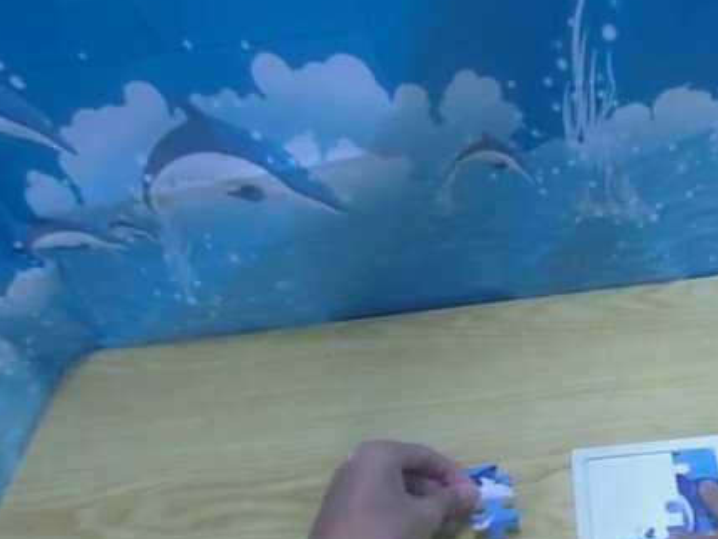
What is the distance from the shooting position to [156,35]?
0.566 m

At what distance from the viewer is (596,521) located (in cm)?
49.4

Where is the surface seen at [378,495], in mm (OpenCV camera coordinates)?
(12, 145, 457)

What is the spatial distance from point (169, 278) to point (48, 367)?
0.158m

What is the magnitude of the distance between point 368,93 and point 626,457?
32.2 centimetres

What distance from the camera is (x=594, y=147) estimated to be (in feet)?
1.813

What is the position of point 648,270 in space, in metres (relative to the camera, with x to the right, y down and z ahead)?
(0.238, -0.001, 0.627)

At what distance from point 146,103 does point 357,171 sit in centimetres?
15.3

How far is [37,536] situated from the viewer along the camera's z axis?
0.654m

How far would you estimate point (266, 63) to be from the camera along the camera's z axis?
0.551 m

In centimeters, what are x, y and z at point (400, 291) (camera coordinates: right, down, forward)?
(3.8, 2.2, 70.7)

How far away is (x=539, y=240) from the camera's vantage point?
626 mm

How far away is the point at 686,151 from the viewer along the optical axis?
558mm

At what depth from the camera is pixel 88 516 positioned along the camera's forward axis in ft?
2.147

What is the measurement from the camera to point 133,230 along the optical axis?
2.315 ft
